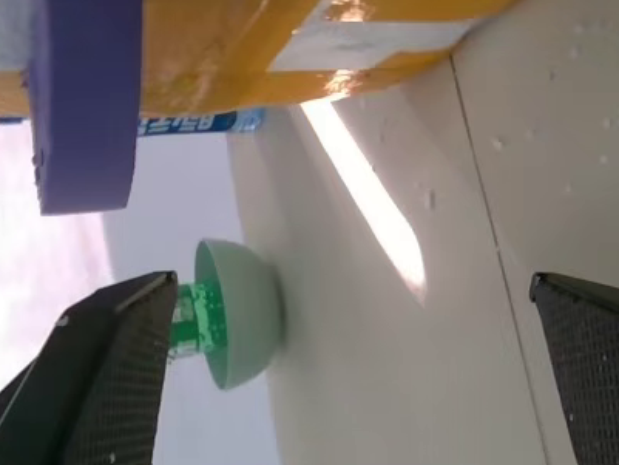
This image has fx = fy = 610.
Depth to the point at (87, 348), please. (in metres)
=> 0.070 metres, roughly.
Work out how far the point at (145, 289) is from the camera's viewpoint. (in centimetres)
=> It's about 8.7 centimetres away.
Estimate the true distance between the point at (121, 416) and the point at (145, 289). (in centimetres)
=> Looks like 1.9 centimetres.
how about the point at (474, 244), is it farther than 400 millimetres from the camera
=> no
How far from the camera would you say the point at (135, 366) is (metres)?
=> 0.080 metres from the camera.
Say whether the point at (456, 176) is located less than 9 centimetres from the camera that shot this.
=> no
